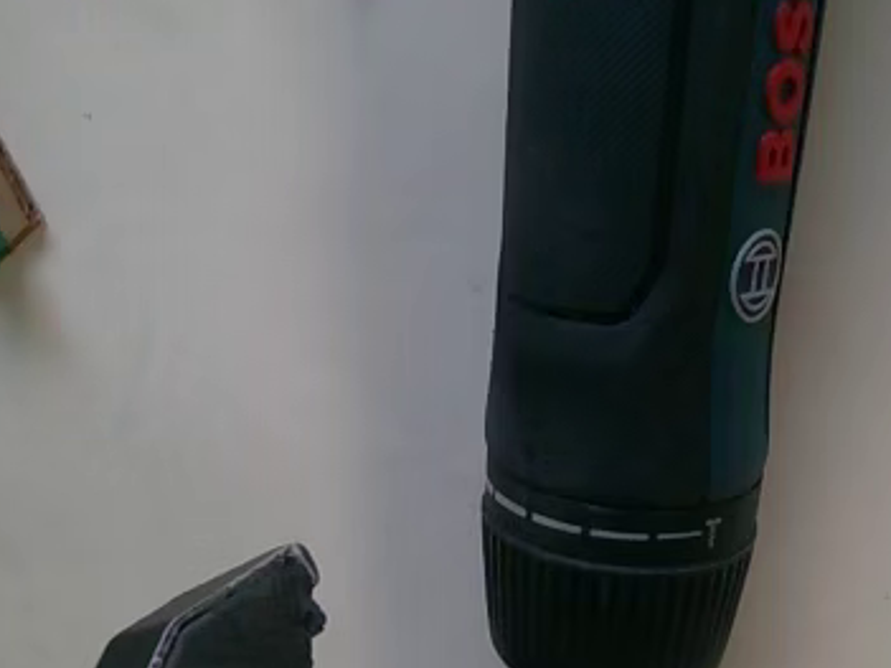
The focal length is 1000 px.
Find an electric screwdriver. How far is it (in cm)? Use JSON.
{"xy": [656, 227], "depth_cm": 10.9}
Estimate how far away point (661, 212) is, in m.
0.109
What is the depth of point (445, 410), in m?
0.162
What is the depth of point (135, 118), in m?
0.169
